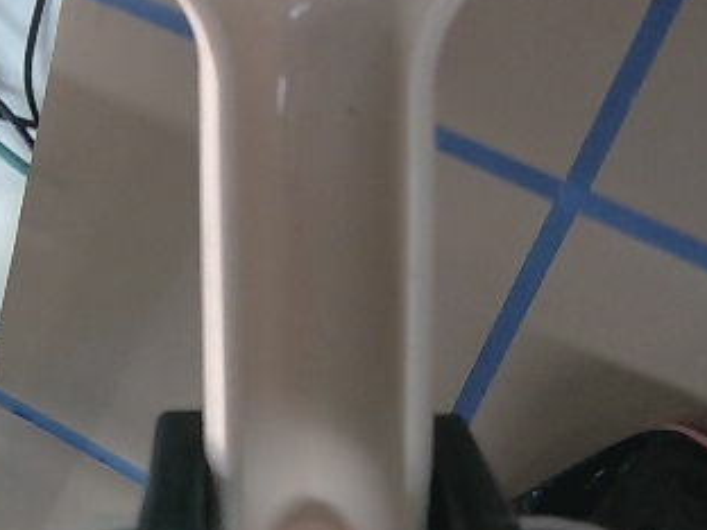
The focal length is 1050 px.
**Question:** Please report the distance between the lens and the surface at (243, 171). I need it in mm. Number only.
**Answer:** 142

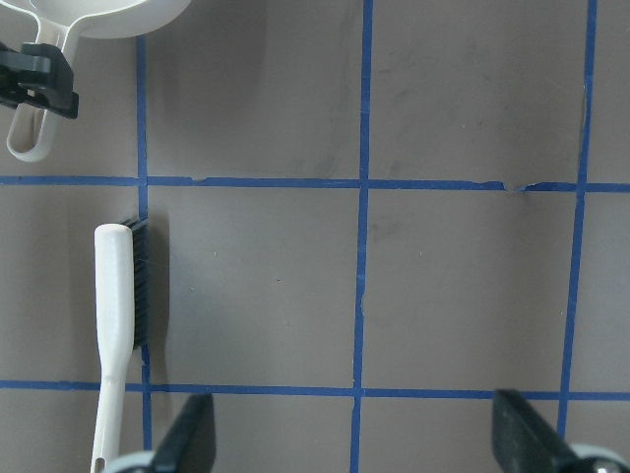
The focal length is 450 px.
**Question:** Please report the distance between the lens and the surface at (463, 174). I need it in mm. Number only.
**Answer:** 497

